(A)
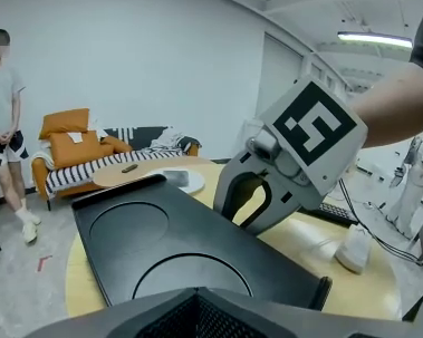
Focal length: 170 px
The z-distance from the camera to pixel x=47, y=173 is 1.16 m.
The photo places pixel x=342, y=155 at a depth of 0.12 m.
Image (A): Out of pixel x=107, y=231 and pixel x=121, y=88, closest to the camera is pixel x=107, y=231.
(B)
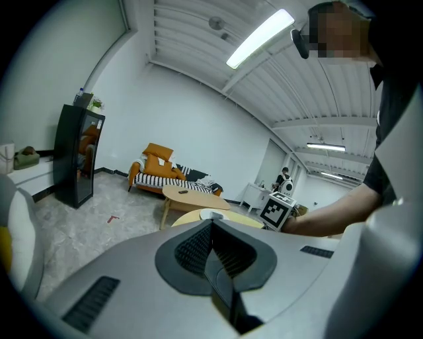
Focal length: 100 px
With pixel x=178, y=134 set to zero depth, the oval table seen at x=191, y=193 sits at -0.73 m.
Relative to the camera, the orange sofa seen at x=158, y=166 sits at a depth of 1.69 m.
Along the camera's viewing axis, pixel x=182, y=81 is 1.85 m out.
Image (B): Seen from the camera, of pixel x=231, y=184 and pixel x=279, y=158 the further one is pixel x=279, y=158.
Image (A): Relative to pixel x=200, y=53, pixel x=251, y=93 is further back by 0.75 m.
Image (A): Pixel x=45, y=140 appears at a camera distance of 1.26 m.
